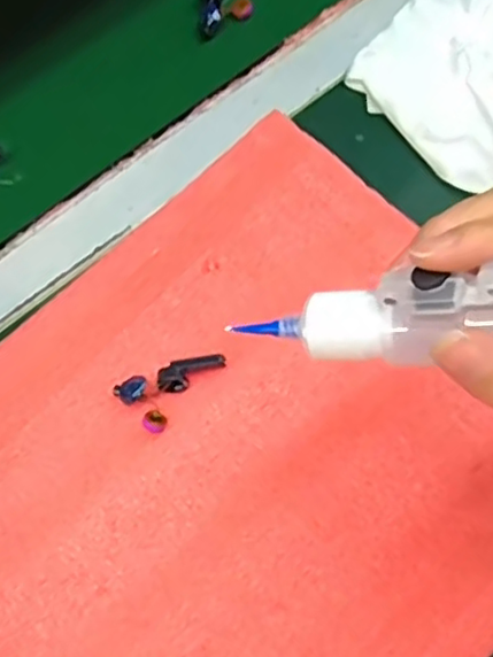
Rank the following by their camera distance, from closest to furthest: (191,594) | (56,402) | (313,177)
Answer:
(191,594), (56,402), (313,177)

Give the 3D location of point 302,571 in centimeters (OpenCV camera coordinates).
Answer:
(2.6, 11.2, 32.5)

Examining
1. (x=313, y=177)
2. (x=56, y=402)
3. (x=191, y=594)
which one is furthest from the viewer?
(x=313, y=177)

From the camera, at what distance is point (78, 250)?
0.398 metres

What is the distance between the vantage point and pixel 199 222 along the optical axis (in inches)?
15.32

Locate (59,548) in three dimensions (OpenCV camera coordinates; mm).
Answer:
(-88, 104, 327)

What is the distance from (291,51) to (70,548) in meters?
0.309

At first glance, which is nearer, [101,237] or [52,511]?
[52,511]

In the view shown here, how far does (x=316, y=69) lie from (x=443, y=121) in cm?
8.2

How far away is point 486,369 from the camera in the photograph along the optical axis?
209 mm

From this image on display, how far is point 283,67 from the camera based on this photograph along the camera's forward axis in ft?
1.425

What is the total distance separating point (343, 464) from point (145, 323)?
4.82 inches

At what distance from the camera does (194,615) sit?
0.317 meters

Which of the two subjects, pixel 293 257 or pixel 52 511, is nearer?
pixel 52 511

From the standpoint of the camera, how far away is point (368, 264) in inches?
14.83

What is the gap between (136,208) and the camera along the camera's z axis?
40.6 centimetres

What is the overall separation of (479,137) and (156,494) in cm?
25.3

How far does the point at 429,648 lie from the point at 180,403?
0.159 meters

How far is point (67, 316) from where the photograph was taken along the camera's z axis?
0.370 meters

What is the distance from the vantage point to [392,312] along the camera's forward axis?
9.04 inches

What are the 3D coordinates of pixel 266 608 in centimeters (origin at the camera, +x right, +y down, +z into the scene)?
(0.9, 12.7, 31.9)

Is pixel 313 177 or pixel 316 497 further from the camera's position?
pixel 313 177

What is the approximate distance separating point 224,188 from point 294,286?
0.228 ft
